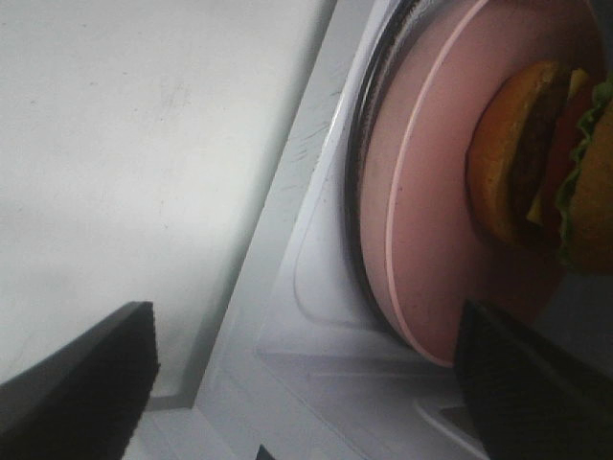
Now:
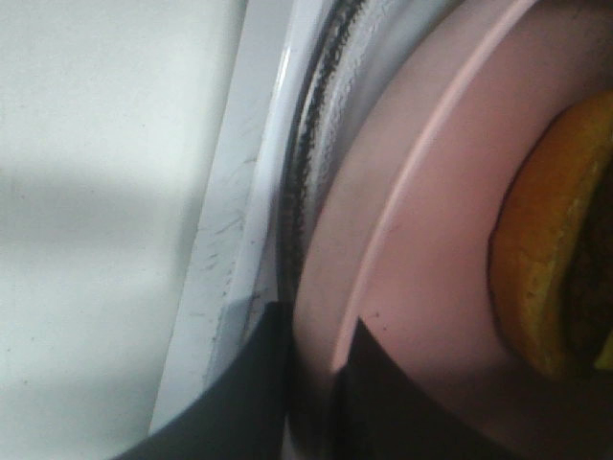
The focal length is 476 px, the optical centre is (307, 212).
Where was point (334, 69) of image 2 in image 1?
[391, 44]
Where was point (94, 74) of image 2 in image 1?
[238, 34]
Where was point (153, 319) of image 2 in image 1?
[243, 203]
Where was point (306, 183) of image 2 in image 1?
[368, 109]
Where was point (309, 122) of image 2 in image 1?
[374, 73]
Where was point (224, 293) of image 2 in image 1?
[313, 170]
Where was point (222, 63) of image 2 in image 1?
[307, 40]
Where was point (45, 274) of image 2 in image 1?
[192, 156]
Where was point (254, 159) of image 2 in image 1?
[339, 92]
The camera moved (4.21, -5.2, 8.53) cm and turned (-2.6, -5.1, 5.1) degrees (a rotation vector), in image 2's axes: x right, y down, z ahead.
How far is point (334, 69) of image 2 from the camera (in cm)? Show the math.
Match in image 1: (391, 44)
Lens distortion: small
Corrected for the turn = (391, 44) rotated by (2.6, 5.1, -5.1) degrees = (420, 7)
Parallax in x = 420 - 334 = 86 px
Pixels from centre = 420 - 307 = 113 px
Depth = (focal length * move right - pixels from centre * move ahead) / parallax = (476 * 4.21 - 113 * 8.53) / 86 = (2003.96 - 963.89) / 86 = 1040.07 / 86 = 12.1 cm
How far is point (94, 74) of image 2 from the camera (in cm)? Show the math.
Match in image 1: (238, 34)
Lens distortion: small
Corrected for the turn = (238, 34) rotated by (2.6, 5.1, -5.1) degrees = (263, 16)
Parallax in x = 263 - 94 = 169 px
Pixels from centre = 263 - 307 = -44 px
Depth = (focal length * move right - pixels from centre * move ahead) / parallax = (476 * 4.21 - (-44) * 8.53) / 169 = (2003.96 - (-375.32)) / 169 = 2379.28 / 169 = 14.1 cm
